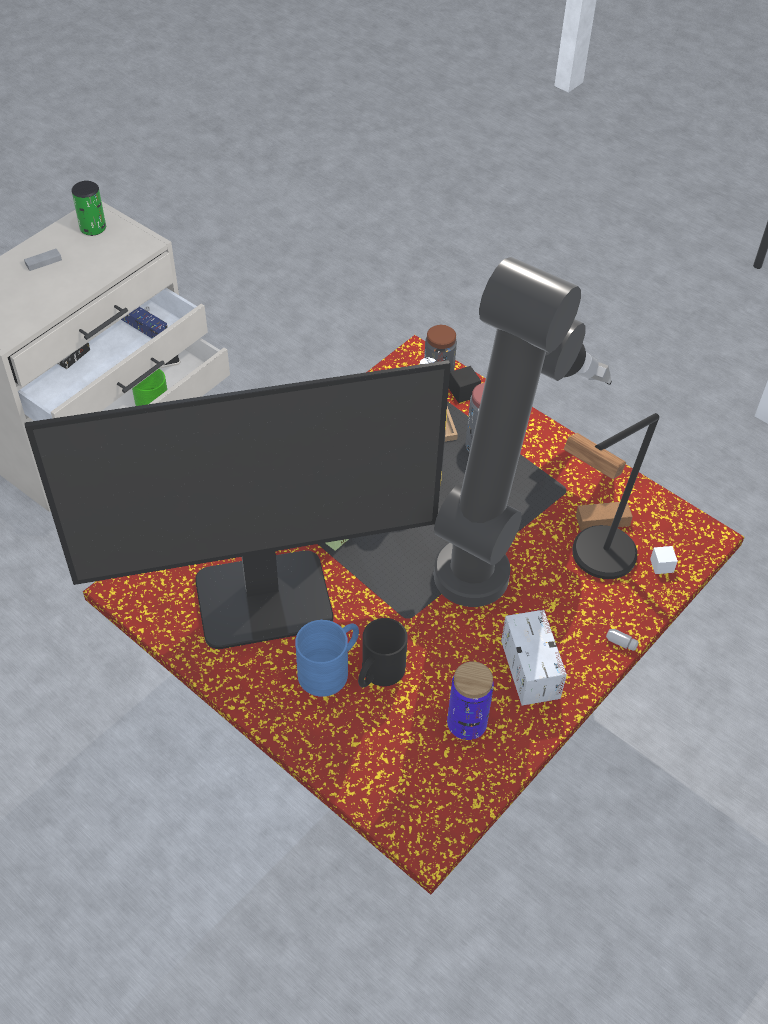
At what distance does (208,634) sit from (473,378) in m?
0.746

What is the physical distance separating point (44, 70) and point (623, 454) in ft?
8.816

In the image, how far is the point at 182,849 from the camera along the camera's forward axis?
2609 millimetres

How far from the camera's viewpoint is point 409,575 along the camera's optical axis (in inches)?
83.81

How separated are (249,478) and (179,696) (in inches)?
45.51

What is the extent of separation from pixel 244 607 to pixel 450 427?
565 mm

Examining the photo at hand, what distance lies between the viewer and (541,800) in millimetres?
2698

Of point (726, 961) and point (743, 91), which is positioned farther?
point (743, 91)

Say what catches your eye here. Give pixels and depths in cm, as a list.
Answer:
- plug (622, 639): 203.0 cm
- block (663, 560): 211.9 cm

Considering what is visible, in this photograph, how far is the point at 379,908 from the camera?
2.537 m

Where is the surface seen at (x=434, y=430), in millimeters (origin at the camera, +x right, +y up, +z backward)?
(77, 124, -1844)

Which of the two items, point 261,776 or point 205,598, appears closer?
point 205,598

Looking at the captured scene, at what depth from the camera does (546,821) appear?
8.748 ft

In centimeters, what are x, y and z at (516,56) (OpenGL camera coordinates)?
(50.6, 173.9, -463.1)

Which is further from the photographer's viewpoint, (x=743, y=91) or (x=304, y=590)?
(x=743, y=91)

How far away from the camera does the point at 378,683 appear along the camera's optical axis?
6.503 ft

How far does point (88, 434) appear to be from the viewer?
168.6cm

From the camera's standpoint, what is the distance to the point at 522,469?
7.512ft
